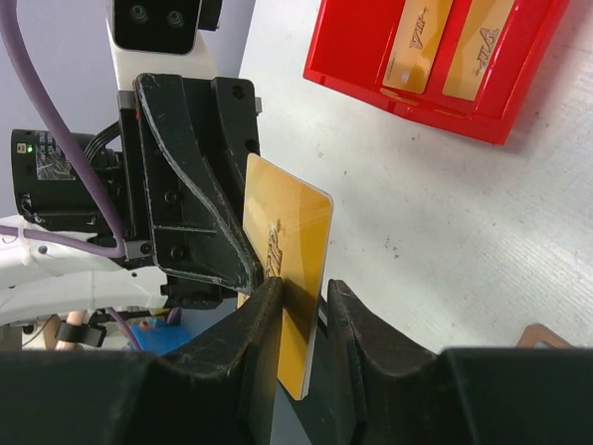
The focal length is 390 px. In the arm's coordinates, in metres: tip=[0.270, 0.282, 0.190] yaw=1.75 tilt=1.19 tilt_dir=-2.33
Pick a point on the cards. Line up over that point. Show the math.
Cards: pixel (290, 229)
Going straight down, the gripper lands at: (545, 264)
Gap right in the image ≈ 0.006 m, after correcting for the viewing angle (in raw pixels, the point is left of the landing spot)
Gap up in the image ≈ 0.022 m
Image right, in the arm's axes = (cos(yaw), sin(yaw)) = (cos(1.75), sin(1.75)) = (-0.178, 0.984)
Image up, in the arm's axes = (-sin(yaw), cos(yaw)) = (-0.984, -0.178)
Move = gap right * image right + gap up * image up = 0.006 * (-0.178, 0.984) + 0.022 * (-0.984, -0.178) = (-0.023, 0.002) m
Goal = tip + move = (0.270, 0.282) + (-0.023, 0.002) = (0.247, 0.284) m
Distance to move = sqrt((-0.023)^2 + 0.002^2) = 0.023 m
Lined up already (within 0.02 m)? 0.023 >= 0.02, so no
